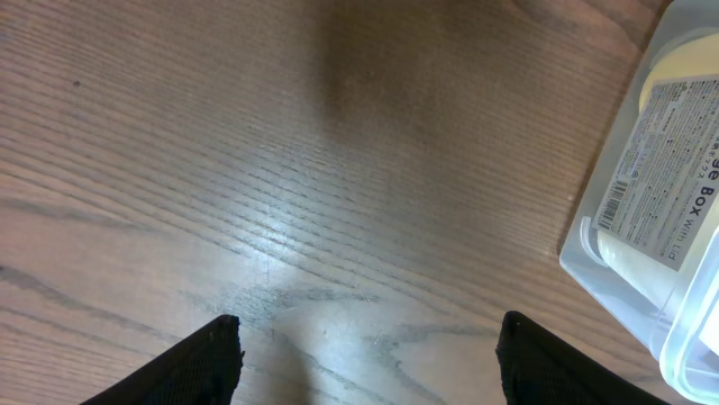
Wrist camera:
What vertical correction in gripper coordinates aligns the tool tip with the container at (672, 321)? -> 32 mm down
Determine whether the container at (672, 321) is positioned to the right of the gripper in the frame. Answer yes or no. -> yes
